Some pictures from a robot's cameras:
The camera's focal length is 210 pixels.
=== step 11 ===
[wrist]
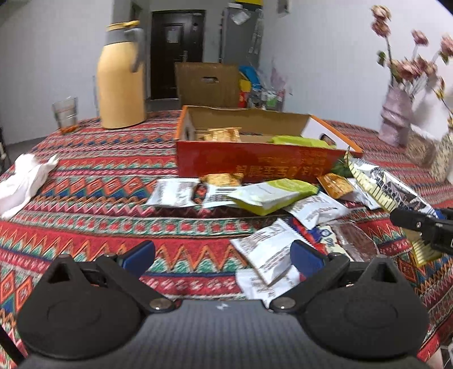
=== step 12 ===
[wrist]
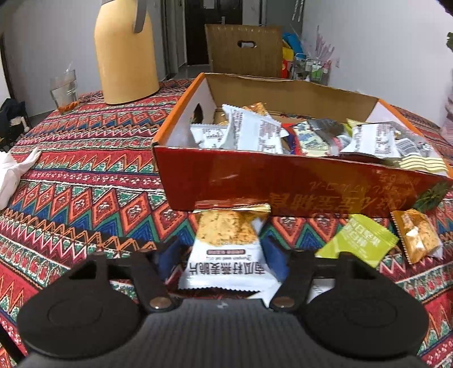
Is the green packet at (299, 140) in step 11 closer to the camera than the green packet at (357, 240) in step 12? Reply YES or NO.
NO
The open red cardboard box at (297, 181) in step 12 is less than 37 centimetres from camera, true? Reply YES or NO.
YES
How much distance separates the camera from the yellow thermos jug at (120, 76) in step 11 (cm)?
45.4 centimetres
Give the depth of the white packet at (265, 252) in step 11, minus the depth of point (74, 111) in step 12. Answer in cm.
-21.8 centimetres
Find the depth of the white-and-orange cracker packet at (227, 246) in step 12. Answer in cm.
13.7 centimetres
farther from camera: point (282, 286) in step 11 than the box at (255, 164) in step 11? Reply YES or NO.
NO
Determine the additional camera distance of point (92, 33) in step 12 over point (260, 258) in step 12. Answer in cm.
159.9 centimetres
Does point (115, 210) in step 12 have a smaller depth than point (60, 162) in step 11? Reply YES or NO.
YES
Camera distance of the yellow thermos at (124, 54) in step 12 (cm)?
33.5 centimetres
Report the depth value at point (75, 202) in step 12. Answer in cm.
19.6 centimetres
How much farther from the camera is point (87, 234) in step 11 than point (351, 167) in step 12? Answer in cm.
8.2 centimetres
